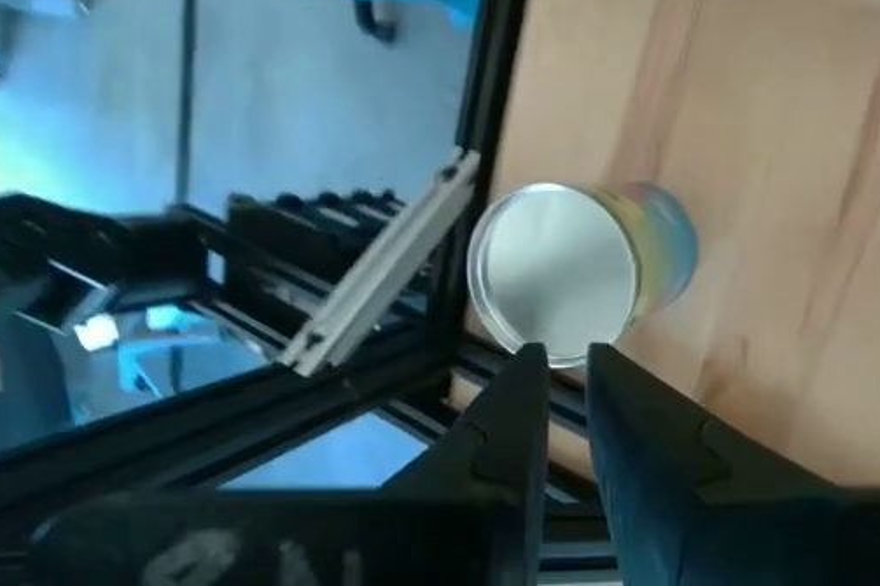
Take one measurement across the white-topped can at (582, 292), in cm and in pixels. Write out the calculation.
Physical size ≈ 6.5 cm
Opposite edges: (582, 188), (582, 368)
Size in the image = 368 - 188 = 180 px
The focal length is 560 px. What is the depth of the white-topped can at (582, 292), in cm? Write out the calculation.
Distance = focal length * physical size / size in the image = 560 * 6.5 / 180 = 20.2 cm
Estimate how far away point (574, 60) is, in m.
0.285
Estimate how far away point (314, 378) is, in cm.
26.2
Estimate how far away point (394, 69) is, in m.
1.277
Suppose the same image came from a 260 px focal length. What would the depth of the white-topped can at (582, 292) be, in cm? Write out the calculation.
Distance = focal length * physical size / size in the image = 260 * 6.5 / 180 = 9.4 cm
